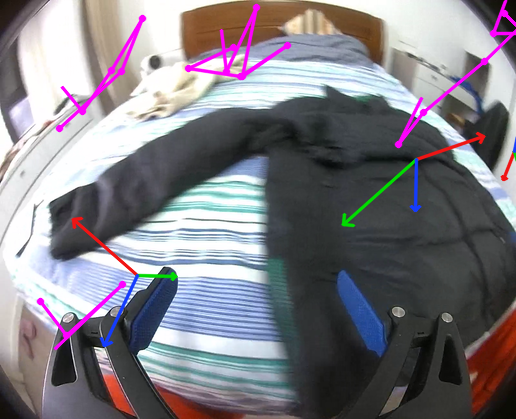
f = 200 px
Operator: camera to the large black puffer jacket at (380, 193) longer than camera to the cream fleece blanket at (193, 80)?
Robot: Nope
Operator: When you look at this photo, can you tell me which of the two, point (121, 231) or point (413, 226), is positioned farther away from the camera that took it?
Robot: Point (121, 231)
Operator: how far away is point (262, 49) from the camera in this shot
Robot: 115.7 centimeters
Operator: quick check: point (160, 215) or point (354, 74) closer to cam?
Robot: Point (160, 215)
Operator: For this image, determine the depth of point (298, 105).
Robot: 41.0 centimeters
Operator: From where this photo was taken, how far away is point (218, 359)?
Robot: 13.8 centimeters
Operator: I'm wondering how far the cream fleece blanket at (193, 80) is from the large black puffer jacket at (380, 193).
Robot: 70.2 centimeters
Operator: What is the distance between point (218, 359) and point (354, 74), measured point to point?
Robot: 131.8 centimeters
